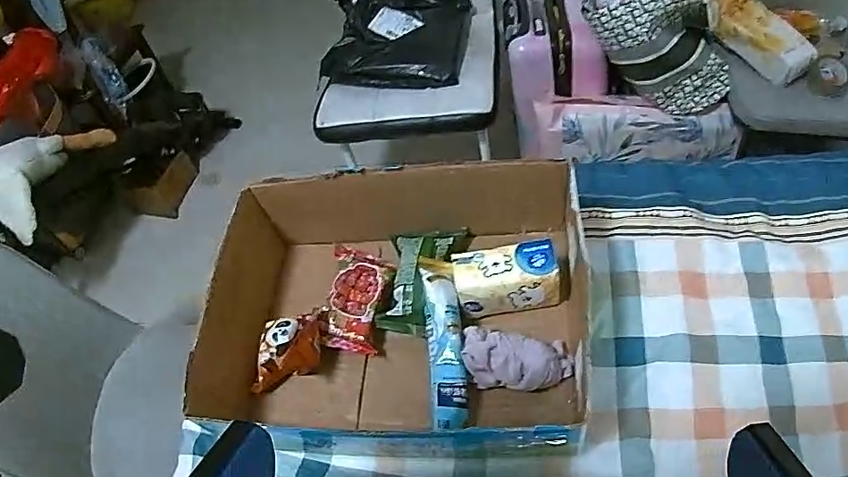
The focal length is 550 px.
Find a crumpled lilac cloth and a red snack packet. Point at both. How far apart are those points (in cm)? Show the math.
Crumpled lilac cloth: at (512, 358), depth ≈ 45.5 cm
Red snack packet: at (356, 305), depth ≈ 52.1 cm
Difference in the image plane ≈ 15.4 cm
Depth difference = 52.1 − 45.5 = 6.6 cm
Straight-line distance = √(difference in the image plane² + depth difference²) = √(15.4² + 6.6²) = 16.8 cm
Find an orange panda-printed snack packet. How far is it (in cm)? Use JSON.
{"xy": [283, 350], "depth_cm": 45.9}
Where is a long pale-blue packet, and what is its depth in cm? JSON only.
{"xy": [445, 355], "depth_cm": 46.6}
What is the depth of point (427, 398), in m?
0.493
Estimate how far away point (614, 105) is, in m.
1.193
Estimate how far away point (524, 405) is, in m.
0.479
